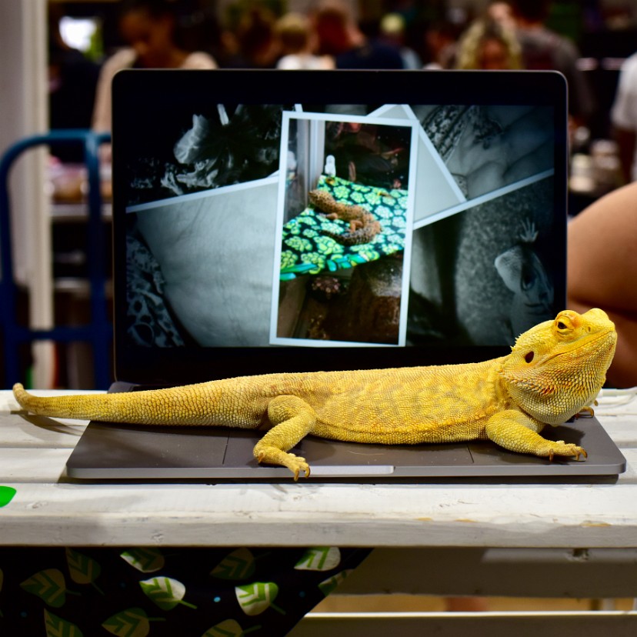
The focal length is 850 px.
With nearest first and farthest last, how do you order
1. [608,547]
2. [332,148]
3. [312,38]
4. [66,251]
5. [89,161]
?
1. [608,547]
2. [332,148]
3. [89,161]
4. [66,251]
5. [312,38]

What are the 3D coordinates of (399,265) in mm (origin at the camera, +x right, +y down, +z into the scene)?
(100, -65, 1045)

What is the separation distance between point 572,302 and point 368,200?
0.53 metres

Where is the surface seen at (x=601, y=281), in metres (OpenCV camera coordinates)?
(0.44, -0.06, 1.34)

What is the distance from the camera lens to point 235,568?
0.81 metres

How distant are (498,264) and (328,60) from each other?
364 centimetres

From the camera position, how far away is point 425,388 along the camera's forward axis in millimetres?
883

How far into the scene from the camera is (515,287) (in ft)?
3.42

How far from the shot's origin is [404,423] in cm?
86

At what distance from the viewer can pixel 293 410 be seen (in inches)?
34.1

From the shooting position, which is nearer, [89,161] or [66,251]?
[89,161]

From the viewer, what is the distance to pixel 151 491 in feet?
2.61

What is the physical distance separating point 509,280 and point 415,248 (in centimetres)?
12

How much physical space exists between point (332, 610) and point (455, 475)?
1.04m

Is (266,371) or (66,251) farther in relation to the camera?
(66,251)

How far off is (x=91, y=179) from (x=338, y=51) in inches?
111

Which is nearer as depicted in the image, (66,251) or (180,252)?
(180,252)

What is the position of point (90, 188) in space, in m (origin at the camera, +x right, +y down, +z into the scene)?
(-0.57, -0.32, 2.11)

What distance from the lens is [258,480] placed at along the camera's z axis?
0.82 meters

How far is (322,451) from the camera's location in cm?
85

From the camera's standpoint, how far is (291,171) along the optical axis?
3.34 feet

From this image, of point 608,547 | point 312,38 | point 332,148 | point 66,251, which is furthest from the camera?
point 312,38

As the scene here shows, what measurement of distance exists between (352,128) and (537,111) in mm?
223
